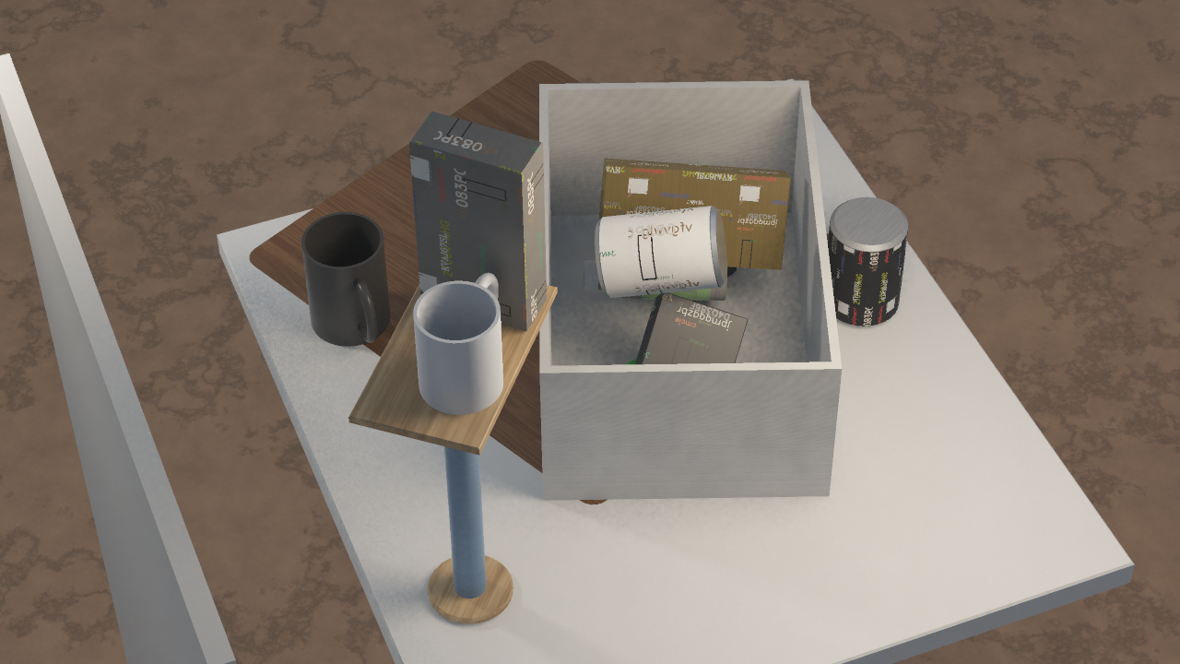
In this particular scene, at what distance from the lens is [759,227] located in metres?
2.35

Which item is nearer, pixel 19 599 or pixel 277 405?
pixel 19 599

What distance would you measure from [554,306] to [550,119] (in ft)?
0.60

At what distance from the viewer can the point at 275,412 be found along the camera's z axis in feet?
11.55

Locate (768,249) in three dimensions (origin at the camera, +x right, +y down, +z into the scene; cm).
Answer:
(16.8, -7.8, 235.4)

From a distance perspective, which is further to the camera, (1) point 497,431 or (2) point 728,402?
(1) point 497,431

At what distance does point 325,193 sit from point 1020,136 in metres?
1.09

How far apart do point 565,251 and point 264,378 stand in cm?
117.0

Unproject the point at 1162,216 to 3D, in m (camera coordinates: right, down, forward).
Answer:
(0.866, -0.175, 3.789)

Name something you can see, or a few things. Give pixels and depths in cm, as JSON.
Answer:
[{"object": "mug", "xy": [346, 278], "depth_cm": 234.1}]

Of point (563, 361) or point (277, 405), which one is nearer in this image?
point (563, 361)

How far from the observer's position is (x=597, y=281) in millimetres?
2376

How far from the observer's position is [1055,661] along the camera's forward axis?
3.22 metres

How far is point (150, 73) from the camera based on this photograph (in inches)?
158.67

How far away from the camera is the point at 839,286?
2391 millimetres

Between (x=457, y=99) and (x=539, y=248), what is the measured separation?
6.736 feet

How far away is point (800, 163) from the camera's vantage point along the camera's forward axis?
95.29 inches

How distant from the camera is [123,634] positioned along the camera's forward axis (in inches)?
112.29
